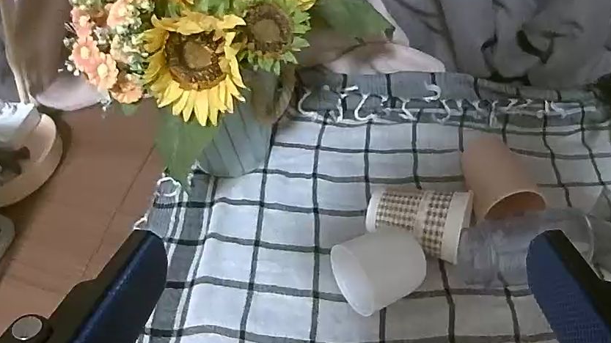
To grab the brown paper cup at column 503, row 190 from the side while staying clear of the white cup at column 381, row 266, approach from its left or right side, camera's view?
A) left
B) right
B
Which side of the white cup at column 381, row 266, right or left in the camera view, faces away from the brown paper cup at column 503, row 190?
A) left
B) right
A
